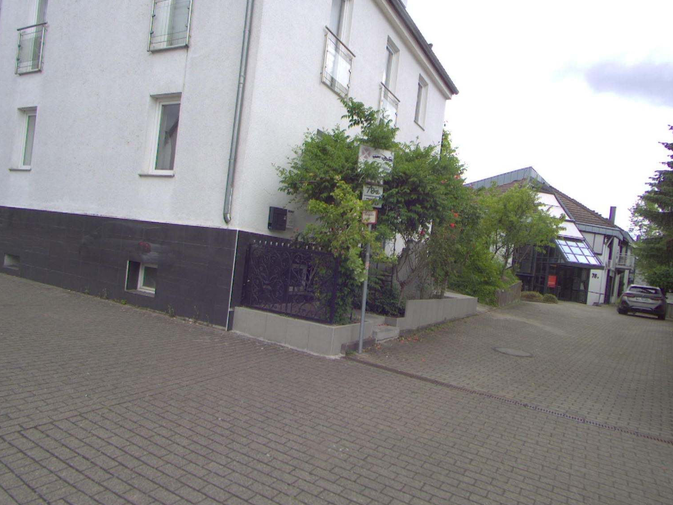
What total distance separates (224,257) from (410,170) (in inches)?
127

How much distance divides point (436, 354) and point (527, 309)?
12322 millimetres

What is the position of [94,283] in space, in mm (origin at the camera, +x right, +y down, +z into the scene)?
(-4703, 578, 8826)

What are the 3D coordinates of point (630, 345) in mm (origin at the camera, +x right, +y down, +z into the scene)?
(7545, 2289, 10857)

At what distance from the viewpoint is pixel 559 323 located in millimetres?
14089

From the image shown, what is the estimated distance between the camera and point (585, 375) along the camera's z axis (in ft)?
22.6

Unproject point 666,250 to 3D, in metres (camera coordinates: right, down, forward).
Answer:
(14.98, -0.09, 19.29)

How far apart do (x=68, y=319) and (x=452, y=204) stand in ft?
20.3

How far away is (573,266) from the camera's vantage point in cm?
2720

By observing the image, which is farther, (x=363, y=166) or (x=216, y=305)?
(x=216, y=305)

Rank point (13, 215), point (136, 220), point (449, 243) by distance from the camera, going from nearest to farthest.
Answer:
point (136, 220) < point (449, 243) < point (13, 215)

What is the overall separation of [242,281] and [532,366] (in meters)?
5.01

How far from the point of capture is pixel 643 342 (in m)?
11.4

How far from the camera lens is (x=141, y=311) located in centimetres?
802

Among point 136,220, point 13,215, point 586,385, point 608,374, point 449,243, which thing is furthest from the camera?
point 13,215

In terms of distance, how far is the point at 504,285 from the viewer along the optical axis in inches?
663

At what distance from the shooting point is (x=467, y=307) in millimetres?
12535

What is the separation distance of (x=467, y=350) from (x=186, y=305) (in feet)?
16.5

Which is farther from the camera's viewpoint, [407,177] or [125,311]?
[125,311]

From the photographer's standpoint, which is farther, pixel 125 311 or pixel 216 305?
pixel 125 311

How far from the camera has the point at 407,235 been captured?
841 centimetres

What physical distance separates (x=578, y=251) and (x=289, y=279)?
2653 cm

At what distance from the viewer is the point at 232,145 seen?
7136 millimetres
